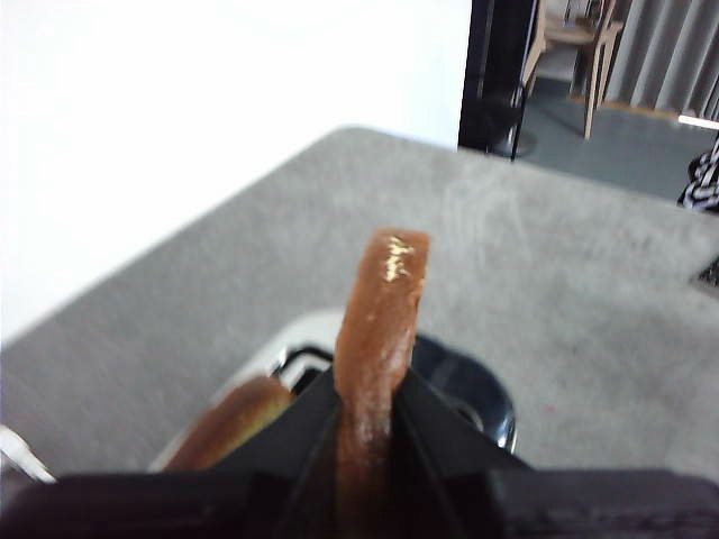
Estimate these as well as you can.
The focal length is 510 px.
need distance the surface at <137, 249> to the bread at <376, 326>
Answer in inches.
25.9 in.
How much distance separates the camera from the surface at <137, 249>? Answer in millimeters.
685 mm.
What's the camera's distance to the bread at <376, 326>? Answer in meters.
0.107 m.
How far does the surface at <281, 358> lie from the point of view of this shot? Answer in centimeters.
30.1 cm.
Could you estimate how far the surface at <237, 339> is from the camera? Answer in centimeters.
56.5 cm.
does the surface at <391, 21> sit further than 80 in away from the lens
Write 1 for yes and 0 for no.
0
